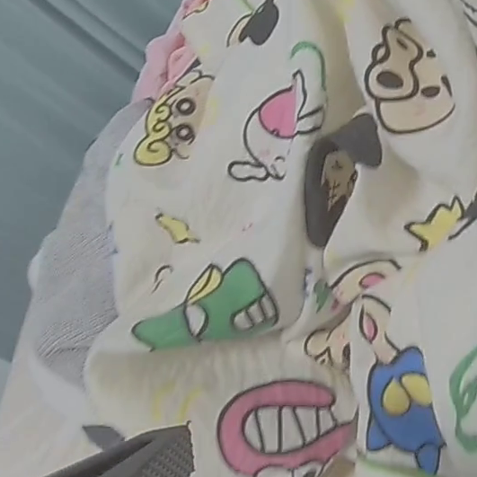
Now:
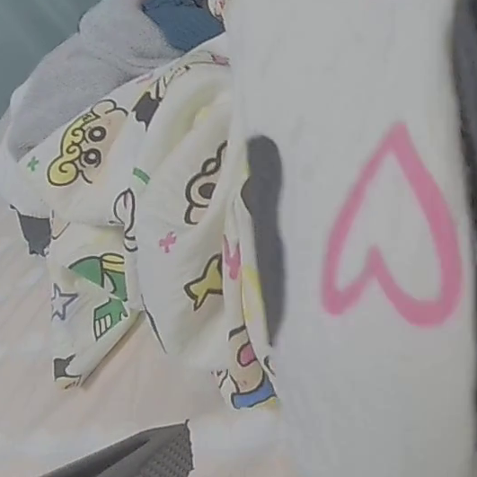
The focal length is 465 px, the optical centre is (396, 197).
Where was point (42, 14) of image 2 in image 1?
[70, 129]
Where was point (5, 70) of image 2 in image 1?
[48, 192]
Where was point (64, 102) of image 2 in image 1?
[87, 283]
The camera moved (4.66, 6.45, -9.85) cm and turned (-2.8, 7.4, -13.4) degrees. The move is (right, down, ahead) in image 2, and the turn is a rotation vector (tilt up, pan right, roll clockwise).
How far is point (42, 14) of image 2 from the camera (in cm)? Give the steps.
Match in image 1: (70, 129)
Lens distortion: too large to triangulate
Depth by eye ≈ 117.3 cm
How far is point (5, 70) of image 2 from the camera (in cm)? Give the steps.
Match in image 1: (48, 192)
Lens distortion: too large to triangulate
Depth by eye ≈ 126.4 cm
